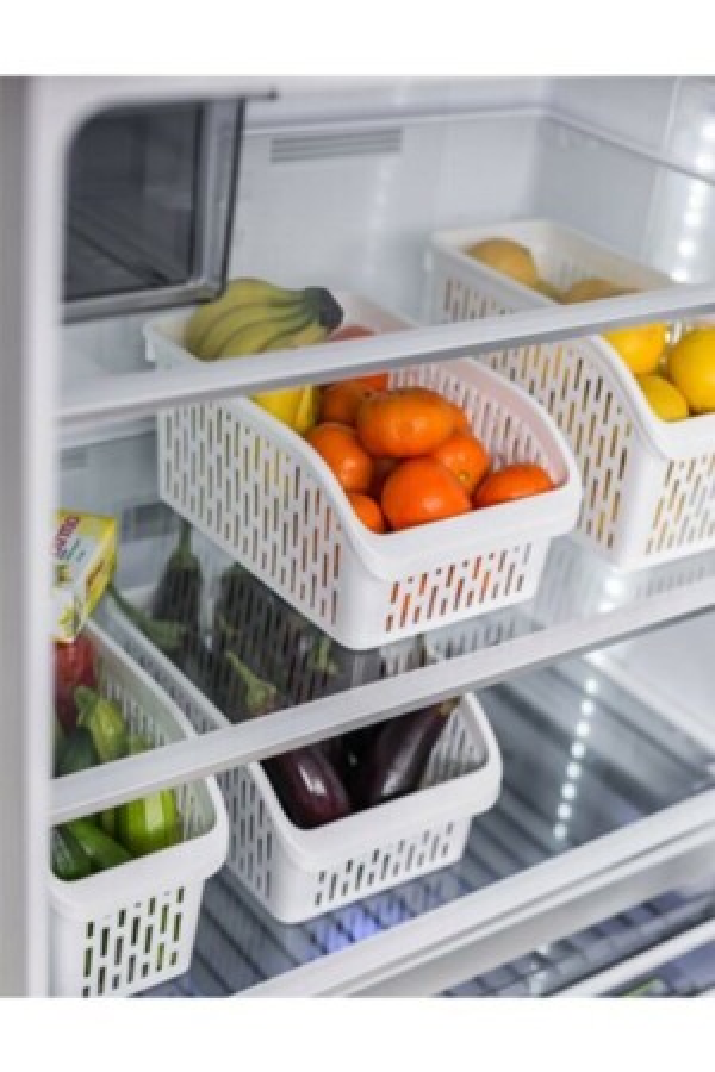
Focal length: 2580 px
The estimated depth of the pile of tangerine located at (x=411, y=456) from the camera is one hundred seventy centimetres.
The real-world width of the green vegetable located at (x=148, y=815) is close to four centimetres.
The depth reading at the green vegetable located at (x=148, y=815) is one hundred sixty-nine centimetres.
